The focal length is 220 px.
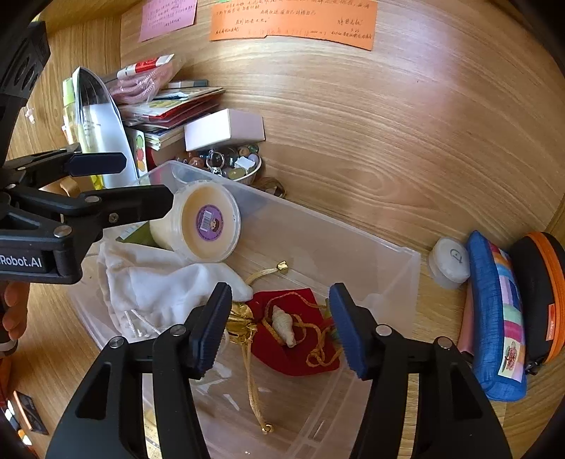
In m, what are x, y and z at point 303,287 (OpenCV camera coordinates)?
(0.023, 0.048, 0.196)

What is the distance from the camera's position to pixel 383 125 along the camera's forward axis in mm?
194

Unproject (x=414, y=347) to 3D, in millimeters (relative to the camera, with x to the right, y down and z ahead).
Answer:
(53, 45, 65)

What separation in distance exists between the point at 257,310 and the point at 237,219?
7.9cm

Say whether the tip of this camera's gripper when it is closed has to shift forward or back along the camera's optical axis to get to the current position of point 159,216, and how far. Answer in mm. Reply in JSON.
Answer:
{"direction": "back", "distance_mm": 26}

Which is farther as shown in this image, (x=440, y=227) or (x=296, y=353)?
(x=440, y=227)

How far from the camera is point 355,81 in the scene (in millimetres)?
176

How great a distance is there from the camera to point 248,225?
0.661ft

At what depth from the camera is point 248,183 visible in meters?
0.24

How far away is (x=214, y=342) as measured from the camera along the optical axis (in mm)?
74

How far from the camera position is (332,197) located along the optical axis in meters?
0.28

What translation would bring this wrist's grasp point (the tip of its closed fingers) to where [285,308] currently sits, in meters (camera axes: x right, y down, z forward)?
(0.004, 0.021, 0.036)

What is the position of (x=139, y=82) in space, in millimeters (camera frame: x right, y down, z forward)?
(-173, -189, 179)

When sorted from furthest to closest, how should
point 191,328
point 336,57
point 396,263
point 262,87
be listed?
1. point 262,87
2. point 336,57
3. point 396,263
4. point 191,328

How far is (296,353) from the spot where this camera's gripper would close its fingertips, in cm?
4.7

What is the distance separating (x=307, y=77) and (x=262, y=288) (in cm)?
22.8

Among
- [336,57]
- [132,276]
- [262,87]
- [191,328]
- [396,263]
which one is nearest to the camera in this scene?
[191,328]

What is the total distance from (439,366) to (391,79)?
0.24 meters

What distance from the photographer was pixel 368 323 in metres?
0.08

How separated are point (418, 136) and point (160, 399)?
27.5 centimetres

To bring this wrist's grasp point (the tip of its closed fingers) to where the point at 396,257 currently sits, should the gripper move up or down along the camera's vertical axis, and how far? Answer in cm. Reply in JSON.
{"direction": "up", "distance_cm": 2.0}

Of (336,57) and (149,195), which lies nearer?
(149,195)

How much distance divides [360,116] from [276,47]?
12.7 centimetres

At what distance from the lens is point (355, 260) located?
163 millimetres

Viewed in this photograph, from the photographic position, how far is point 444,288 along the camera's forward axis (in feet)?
0.66

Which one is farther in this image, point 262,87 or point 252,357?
point 262,87

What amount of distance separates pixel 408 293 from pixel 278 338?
9.0cm
